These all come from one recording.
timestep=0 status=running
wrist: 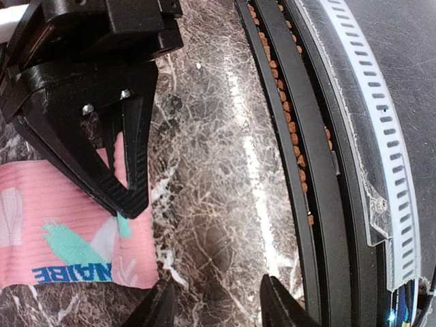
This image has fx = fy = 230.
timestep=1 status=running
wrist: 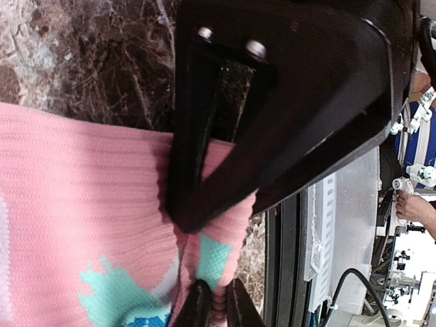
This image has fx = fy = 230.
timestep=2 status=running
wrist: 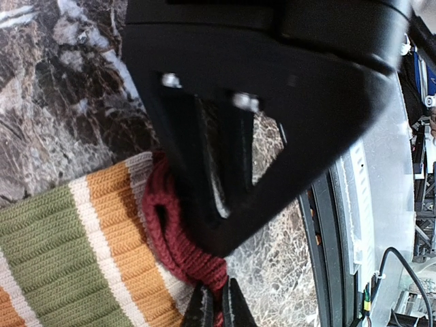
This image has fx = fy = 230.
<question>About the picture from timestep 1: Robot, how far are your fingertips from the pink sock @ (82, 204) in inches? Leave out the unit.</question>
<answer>3</answer>
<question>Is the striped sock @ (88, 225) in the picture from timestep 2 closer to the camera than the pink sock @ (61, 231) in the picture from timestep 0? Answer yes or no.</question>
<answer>Yes</answer>
